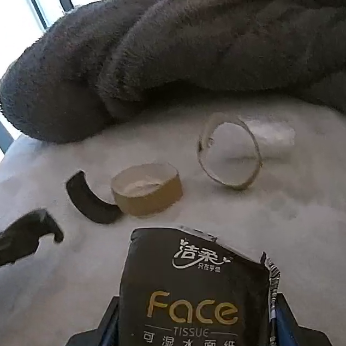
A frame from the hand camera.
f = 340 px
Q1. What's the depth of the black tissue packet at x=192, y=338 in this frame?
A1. 9.0 cm

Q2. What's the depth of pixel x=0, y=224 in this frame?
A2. 29.4 cm

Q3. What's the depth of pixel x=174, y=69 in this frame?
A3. 30.4 cm

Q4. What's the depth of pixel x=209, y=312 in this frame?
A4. 9.4 cm

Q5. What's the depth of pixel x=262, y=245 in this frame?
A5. 19.0 cm

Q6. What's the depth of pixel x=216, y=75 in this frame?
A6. 31.0 cm

